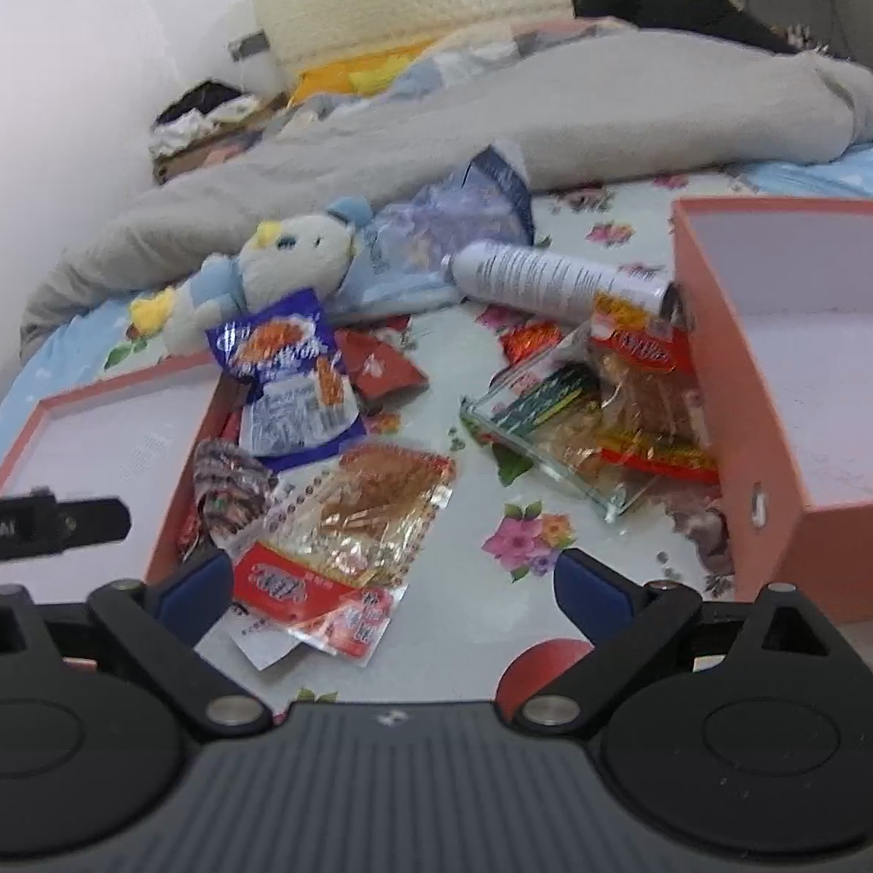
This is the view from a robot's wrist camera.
Keeping the white tube visible while masking the blue packet at (x=298, y=417), from which side of the image should a card slide in: right or left?
Left
To move the blue packet at (x=298, y=417) to the centre of the picture, should it be slid right or left?
Right
If this image were a map with north pointing up, which of the blue packet at (x=298, y=417) or the plush toy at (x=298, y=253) would lie further north?
The plush toy
For someone opposite the camera, to bring the white tube closer to the plush toy, should I say move it to your right or left?
Right
If the robot grabbed at the view's centre and missed the plush toy, which way should the next attempt move, left or right?
Left
